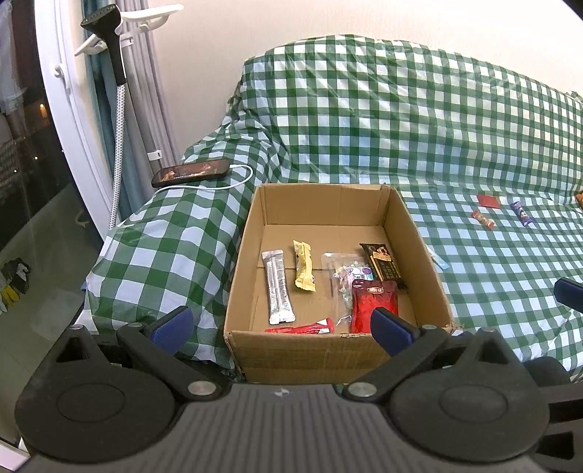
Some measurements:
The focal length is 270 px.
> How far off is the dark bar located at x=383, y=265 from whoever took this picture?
That's 18.1 in.
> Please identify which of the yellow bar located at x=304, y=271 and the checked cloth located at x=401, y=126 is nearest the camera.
The yellow bar, it seems.
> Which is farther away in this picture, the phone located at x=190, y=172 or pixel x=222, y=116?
The more distant is pixel x=222, y=116.
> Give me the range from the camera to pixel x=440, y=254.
21.4 in or so.
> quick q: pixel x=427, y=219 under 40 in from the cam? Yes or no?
yes
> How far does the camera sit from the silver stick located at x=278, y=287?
17.7 in.
